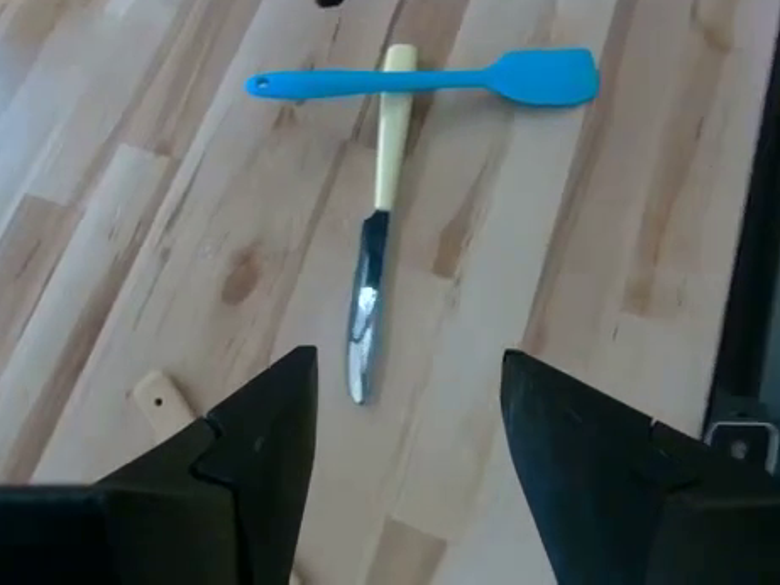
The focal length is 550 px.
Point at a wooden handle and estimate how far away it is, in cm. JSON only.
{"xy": [395, 109], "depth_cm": 32.4}
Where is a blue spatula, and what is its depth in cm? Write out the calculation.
Position in the image: (538, 76)
Edges: (251, 77), (598, 77)
Size in the image = 598 - 251 = 347 px
Actual size ~ 20.6 cm
Depth = focal length * actual size / size in the image = 550 * 20.6 / 347 = 32.7 cm
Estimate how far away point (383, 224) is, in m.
0.308
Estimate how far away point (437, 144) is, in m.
0.326
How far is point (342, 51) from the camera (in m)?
0.351
